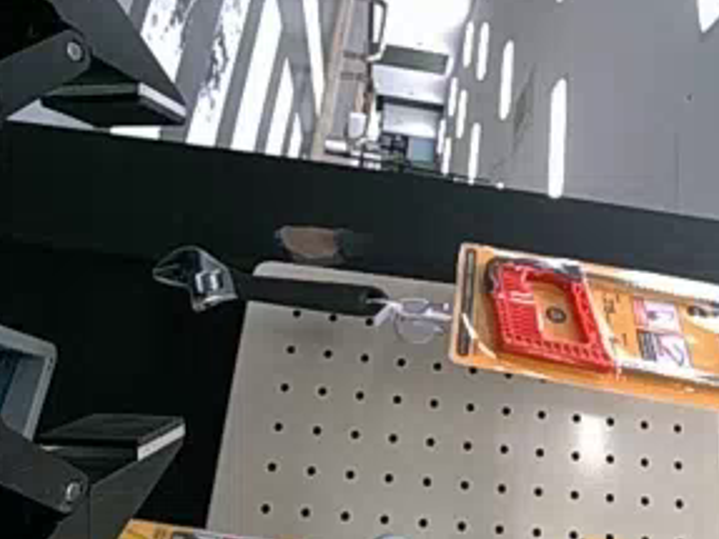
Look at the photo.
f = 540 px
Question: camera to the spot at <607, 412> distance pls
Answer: ~41.9 cm.

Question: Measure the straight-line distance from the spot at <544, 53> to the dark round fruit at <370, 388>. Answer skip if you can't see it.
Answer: skip

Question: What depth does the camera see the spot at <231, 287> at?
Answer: ~36.9 cm.

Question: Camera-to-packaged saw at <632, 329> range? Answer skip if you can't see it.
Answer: ~37.3 cm.

